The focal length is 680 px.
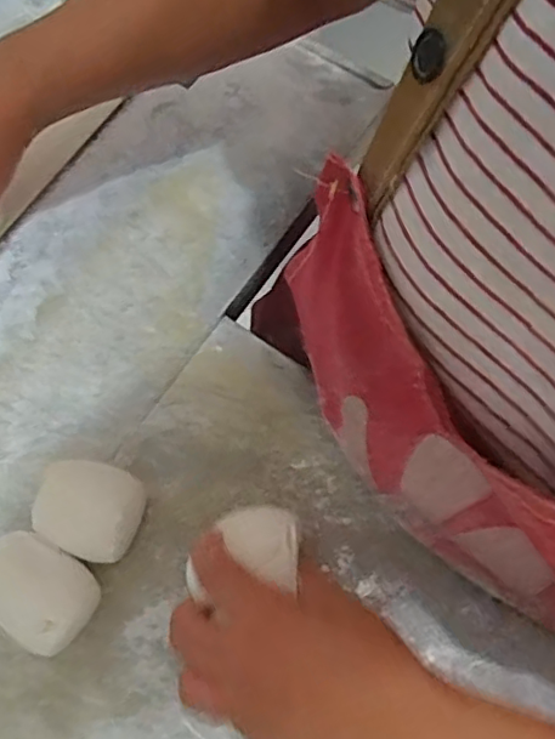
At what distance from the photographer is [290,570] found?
1.165 feet

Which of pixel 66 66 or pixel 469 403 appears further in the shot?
pixel 66 66

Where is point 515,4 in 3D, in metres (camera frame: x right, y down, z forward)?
(0.081, -0.125, 0.234)

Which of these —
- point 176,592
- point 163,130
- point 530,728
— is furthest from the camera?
point 163,130

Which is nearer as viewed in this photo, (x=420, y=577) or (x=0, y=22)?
(x=420, y=577)

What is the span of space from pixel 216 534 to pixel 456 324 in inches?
6.78

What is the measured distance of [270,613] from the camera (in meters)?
0.33

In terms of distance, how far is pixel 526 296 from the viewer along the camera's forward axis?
266mm

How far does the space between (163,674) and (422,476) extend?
19.1 centimetres

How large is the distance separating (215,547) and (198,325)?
16.7 centimetres

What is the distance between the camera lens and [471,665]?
412 millimetres

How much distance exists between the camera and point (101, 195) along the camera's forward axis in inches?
19.53

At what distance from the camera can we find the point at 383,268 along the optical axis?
11.92 inches

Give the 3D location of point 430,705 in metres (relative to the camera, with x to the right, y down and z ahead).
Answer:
(0.066, 0.144, 0.294)

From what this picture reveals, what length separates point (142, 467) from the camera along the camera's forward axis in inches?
16.96

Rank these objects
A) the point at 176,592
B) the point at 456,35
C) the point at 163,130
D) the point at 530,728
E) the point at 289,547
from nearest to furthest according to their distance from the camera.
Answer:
the point at 456,35
the point at 530,728
the point at 289,547
the point at 176,592
the point at 163,130

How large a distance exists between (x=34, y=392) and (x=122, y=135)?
21.1 cm

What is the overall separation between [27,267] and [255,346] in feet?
0.56

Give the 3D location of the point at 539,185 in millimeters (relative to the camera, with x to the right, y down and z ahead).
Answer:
(93, -66, 244)

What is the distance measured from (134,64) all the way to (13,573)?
0.993 ft

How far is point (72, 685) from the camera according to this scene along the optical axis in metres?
0.39

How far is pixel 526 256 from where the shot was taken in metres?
0.26

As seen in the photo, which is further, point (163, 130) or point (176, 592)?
point (163, 130)
